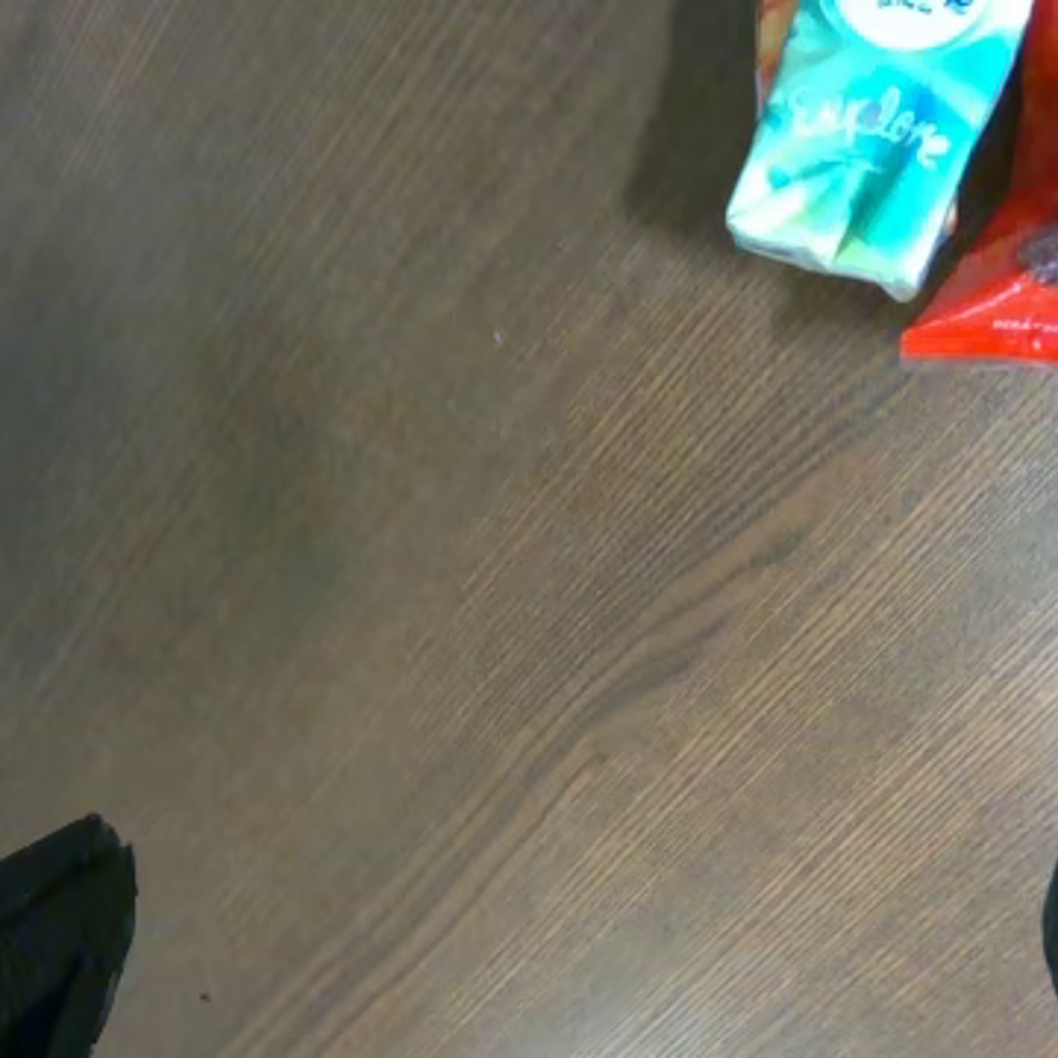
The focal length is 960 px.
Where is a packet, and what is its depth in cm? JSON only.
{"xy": [883, 74], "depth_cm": 23.3}
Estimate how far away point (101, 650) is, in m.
0.360
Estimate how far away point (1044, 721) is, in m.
0.288
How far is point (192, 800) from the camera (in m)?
0.358
